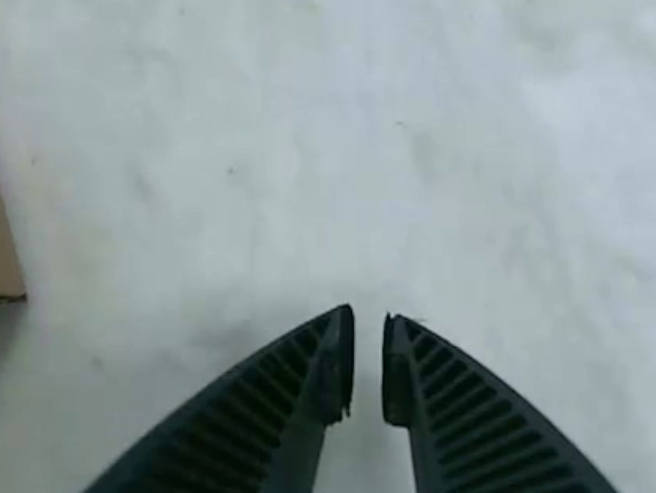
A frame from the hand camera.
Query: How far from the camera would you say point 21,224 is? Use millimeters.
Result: 182
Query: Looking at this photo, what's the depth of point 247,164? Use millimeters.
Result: 178
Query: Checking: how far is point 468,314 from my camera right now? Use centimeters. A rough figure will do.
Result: 17
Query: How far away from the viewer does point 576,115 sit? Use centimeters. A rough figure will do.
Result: 18
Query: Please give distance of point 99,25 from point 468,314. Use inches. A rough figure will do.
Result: 5
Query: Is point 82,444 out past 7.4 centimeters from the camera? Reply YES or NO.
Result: YES.
